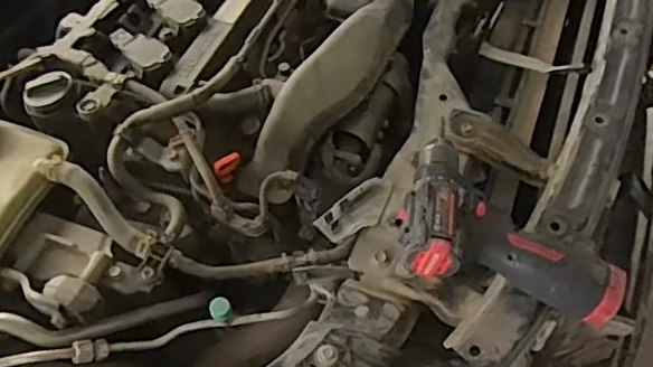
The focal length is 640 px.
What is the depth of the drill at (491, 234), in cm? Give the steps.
Opposite edges: (414, 175), (612, 318)
Real size ≈ 22.6 cm
Size in pixels = √((612 - 414)² + (318 - 175)²) = 244 px
Distance from the camera = focal length × real size / size in pixels = 640 × 22.6 / 244 = 59.3 cm
